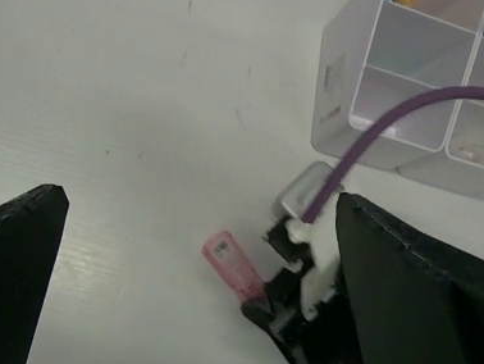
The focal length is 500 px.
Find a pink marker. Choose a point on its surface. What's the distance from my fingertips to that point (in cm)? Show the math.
Where the fingertips would meet: pixel (197, 201), depth: about 14.9 cm
Pink marker: pixel (222, 250), depth: about 41.4 cm
Ahead = object depth - fingertip depth = 41.4 - 14.9 = 26.5 cm
Right of the fingertips: about 1.0 cm
Down from the fingertips: about 7.0 cm
Straight-line distance = sqrt(ahead^2 + right^2 + down^2) = sqrt(26.5^2 + 1.0^2 + 7.0^2) = 27.4 cm
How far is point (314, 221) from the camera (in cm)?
26.6
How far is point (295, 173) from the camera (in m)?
0.465
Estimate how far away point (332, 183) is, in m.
0.271
